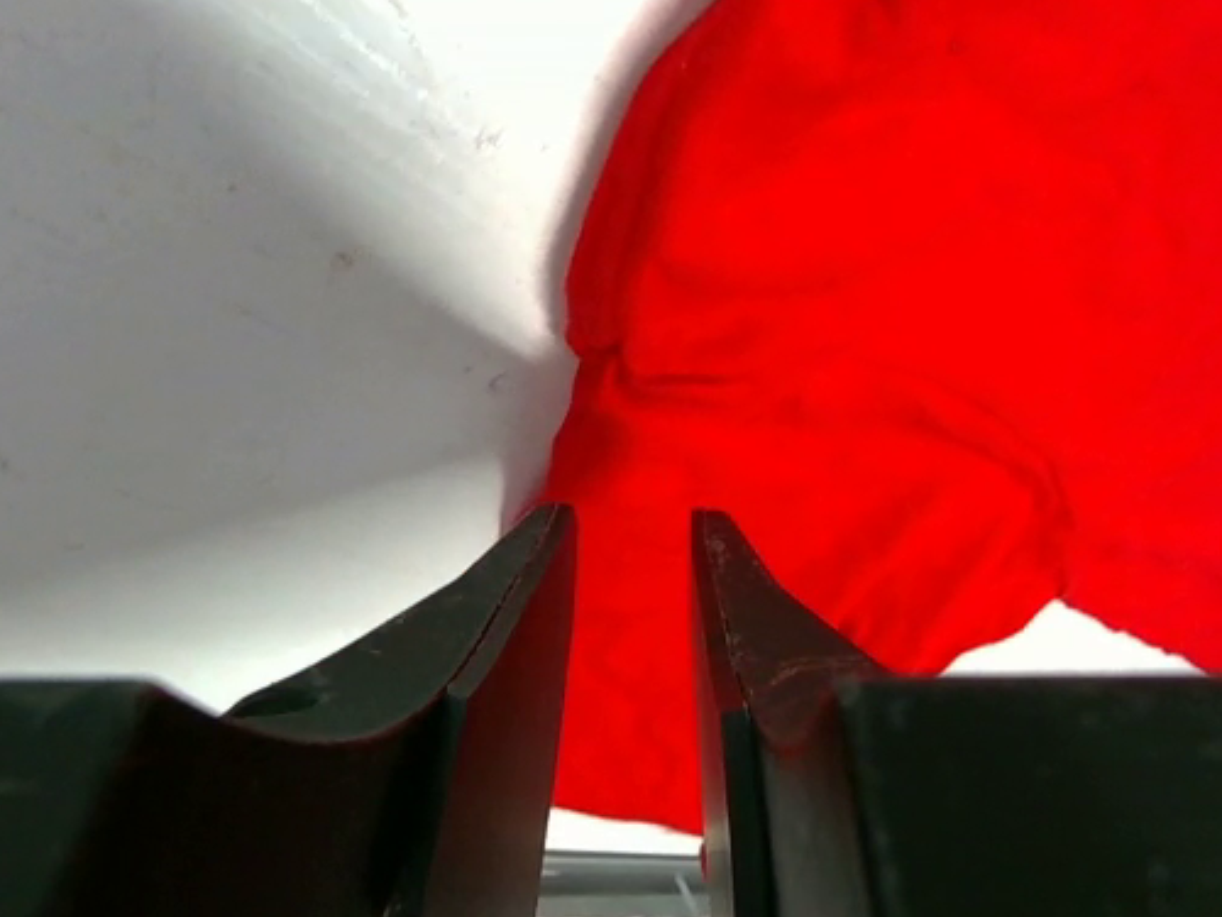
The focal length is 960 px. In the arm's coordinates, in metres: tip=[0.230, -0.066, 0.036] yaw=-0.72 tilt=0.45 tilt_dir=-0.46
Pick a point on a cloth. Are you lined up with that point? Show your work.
Cloth: at (1020, 265)
Where the gripper would land: (573, 430)
Offset right in the picture ≈ 0.092 m
Offset up in the picture ≈ 0.009 m
Picture right, in the arm's axes = (cos(yaw), sin(yaw)) = (cos(-0.72), sin(-0.72)) = (0.752, -0.659)
Picture up, in the arm's axes = (-sin(yaw), cos(yaw)) = (0.659, 0.752)
Move = offset right × picture right + offset up × picture up = 0.092 × (0.752, -0.659) + 0.009 × (0.659, 0.752) = (0.075, -0.054) m
New position = tip + move = (0.230, -0.066) + (0.075, -0.054) = (0.305, -0.120) m
Length of the move = √(0.075² + (-0.054)²) = 0.092 m
Lined up (within 0.02 m)? 0.092 ≥ 0.02, so no
